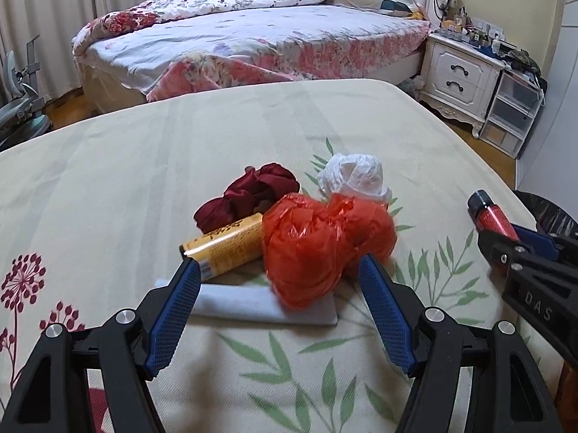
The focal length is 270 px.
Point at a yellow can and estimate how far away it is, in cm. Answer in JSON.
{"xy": [227, 245], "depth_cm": 13.8}
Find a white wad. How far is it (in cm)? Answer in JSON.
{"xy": [353, 172], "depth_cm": 16.2}
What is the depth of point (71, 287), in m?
0.132
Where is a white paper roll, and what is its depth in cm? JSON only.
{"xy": [258, 307], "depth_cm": 12.5}
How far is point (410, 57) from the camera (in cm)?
129.8
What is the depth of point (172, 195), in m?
0.194
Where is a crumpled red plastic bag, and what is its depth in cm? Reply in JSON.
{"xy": [320, 249], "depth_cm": 11.3}
